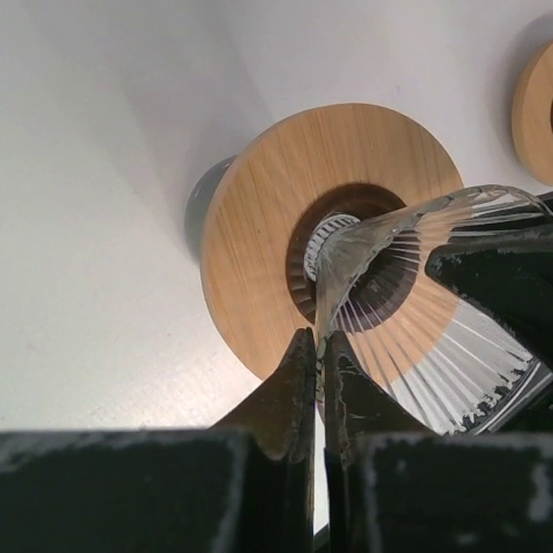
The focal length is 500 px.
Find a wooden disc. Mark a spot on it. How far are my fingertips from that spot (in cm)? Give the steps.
Where the fingertips would meet: at (322, 338), depth ≈ 14.9 cm
Wooden disc: at (340, 144), depth ≈ 18.3 cm
Forward = object depth - fingertip depth = 18.3 - 14.9 = 3.4 cm
Right of the fingertips ≈ 0.6 cm
Down from the fingertips ≈ -6.7 cm
Straight-line distance = √(forward² + right² + down²) = √(3.4² + 0.6² + (-6.7)²) = 7.5 cm
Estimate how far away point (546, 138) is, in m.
0.389
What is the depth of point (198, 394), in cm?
33.4
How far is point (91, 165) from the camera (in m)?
0.274
